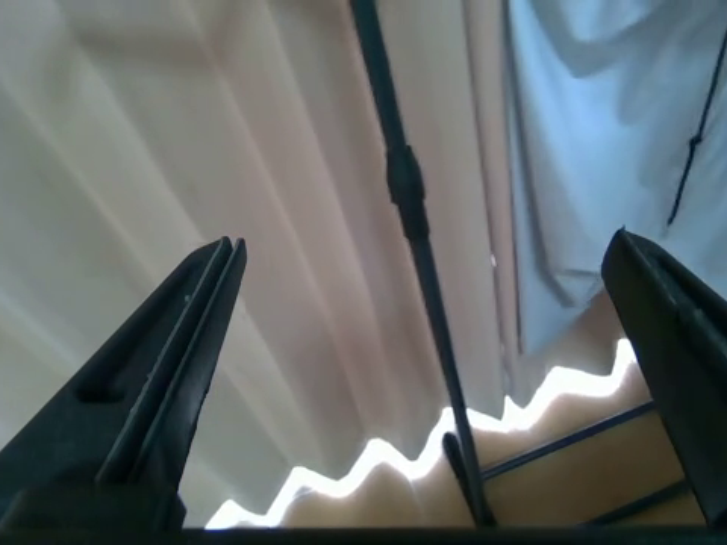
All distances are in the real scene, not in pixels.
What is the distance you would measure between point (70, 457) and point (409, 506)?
106.6 centimetres

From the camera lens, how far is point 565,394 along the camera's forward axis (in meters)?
1.109

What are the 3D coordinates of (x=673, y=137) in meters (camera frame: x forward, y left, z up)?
(0.551, -0.356, 0.156)

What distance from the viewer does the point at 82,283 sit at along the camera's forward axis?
66.0 centimetres

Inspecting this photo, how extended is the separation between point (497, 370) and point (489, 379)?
0.037 metres

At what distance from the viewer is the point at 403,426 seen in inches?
40.51

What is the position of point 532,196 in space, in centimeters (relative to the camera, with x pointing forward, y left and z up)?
(70.4, -24.3, 11.0)

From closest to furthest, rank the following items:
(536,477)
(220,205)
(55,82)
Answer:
(55,82), (220,205), (536,477)

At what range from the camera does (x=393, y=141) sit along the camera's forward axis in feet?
1.374

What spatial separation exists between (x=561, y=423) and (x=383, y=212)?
2.228 feet

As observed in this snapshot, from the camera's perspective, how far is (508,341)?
0.935 metres

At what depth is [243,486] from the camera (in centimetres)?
106.2

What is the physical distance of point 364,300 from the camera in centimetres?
77.4

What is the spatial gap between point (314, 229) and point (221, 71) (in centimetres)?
23.8

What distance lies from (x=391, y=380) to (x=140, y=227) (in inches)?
20.06

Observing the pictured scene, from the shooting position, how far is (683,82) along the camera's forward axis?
52.0 centimetres

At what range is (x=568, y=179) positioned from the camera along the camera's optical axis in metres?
0.622

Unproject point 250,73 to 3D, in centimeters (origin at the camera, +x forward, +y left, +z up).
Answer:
(55.8, 12.5, 22.2)

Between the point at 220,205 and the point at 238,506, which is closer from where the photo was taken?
the point at 220,205

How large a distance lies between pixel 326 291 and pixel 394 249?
132 millimetres

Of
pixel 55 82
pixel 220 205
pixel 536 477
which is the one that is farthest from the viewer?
pixel 536 477

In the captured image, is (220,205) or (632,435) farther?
(632,435)

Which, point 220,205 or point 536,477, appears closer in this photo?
point 220,205
